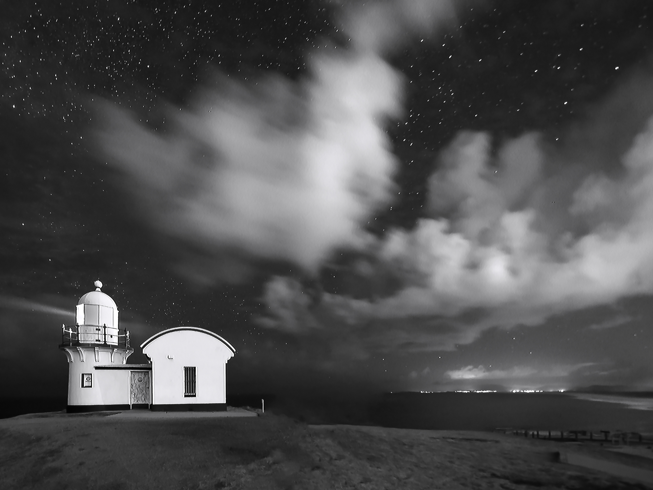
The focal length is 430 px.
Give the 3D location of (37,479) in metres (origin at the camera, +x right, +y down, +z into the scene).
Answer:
(-10.22, 8.28, 14.86)

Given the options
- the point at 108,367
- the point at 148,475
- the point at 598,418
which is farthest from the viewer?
the point at 598,418

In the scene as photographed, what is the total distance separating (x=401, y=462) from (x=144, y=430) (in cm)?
1234

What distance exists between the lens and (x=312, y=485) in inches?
619

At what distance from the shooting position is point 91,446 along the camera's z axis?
17.5 meters

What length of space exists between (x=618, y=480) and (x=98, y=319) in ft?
102

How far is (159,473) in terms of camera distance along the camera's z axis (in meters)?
14.8

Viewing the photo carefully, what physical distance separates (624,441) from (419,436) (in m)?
13.9

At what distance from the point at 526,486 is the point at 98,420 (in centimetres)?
2097

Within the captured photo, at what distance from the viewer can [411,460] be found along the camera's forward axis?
22097 mm

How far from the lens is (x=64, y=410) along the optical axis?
1274 inches

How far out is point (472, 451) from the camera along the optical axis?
27.2 metres

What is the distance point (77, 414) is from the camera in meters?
26.8

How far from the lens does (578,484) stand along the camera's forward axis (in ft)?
62.8

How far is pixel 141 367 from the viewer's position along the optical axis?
2891 centimetres

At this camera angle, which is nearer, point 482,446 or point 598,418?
point 482,446

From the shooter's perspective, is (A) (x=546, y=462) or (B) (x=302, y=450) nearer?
(B) (x=302, y=450)

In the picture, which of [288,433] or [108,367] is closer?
[288,433]

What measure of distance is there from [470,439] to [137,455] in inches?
1062

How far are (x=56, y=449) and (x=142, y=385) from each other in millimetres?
11656

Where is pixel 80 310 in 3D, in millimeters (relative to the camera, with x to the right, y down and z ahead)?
(-17334, 4643, 29728)

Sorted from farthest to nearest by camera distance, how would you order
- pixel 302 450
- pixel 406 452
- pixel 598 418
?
pixel 598 418 → pixel 406 452 → pixel 302 450

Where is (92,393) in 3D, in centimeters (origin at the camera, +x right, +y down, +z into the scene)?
(-1550, 983, 2799)
